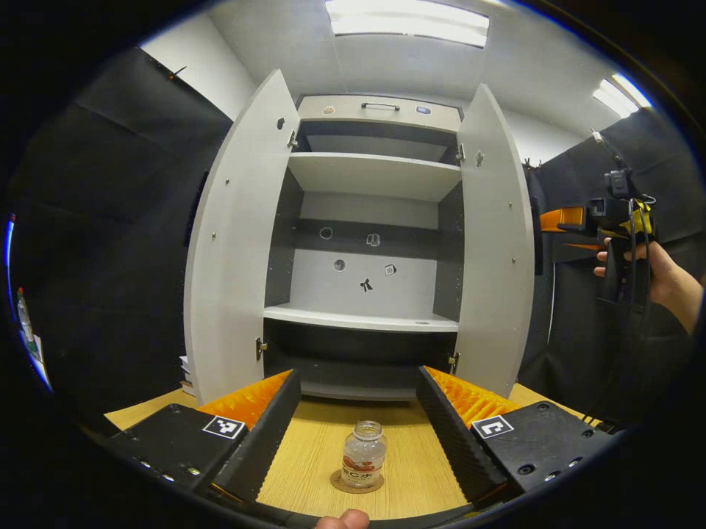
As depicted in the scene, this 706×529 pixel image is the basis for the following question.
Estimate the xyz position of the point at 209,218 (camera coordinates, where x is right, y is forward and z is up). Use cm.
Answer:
(-18.2, 25.8, 6.7)

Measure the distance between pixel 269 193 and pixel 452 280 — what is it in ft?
1.632

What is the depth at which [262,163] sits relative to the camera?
38.7 cm

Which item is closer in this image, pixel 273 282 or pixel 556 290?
pixel 273 282

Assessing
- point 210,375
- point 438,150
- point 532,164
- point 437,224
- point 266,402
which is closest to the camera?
point 266,402

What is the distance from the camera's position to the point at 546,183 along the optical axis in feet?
2.897

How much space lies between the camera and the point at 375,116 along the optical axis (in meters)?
0.544

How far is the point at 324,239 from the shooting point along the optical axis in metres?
0.764

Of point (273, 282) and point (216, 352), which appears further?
point (273, 282)

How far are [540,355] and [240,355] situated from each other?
1286 millimetres

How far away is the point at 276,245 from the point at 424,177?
443 millimetres

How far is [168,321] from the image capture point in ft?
2.484

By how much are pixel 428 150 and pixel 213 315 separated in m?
0.758

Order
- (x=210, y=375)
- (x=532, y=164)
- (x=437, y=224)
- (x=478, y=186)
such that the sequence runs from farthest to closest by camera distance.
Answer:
(x=532, y=164) → (x=437, y=224) → (x=478, y=186) → (x=210, y=375)

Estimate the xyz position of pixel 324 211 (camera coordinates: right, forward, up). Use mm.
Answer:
(-95, 771, 198)

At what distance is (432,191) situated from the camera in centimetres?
68.1

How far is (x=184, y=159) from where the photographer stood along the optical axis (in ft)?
2.560

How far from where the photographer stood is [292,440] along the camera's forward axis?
371 mm

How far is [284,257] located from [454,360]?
532 mm

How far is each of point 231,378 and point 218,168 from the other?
1.181 feet

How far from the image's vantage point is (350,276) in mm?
757

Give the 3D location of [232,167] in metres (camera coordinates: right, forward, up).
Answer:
(-0.177, 0.286, 0.159)

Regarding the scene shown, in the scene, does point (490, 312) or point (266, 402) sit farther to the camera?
point (490, 312)
